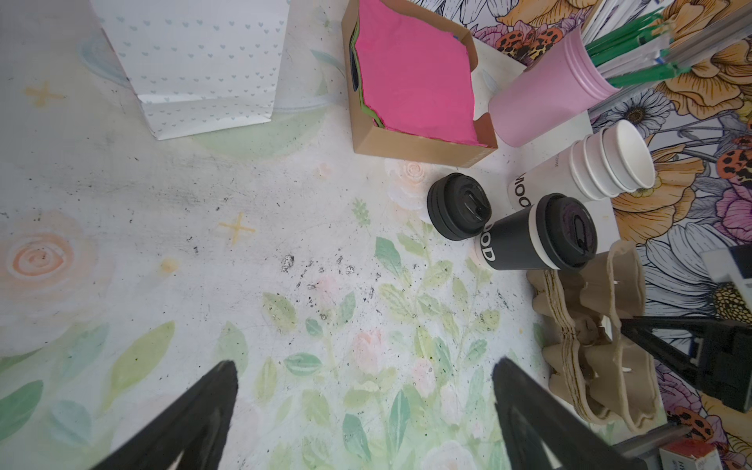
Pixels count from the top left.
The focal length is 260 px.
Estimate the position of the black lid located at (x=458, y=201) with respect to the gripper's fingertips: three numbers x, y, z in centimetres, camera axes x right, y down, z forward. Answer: 12.0, -8.3, 25.5
